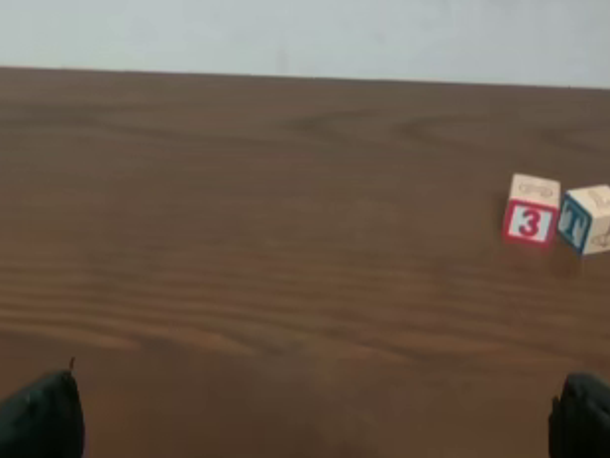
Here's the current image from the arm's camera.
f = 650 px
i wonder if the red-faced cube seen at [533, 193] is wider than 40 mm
No
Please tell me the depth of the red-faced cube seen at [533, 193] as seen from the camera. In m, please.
Roughly 0.391 m
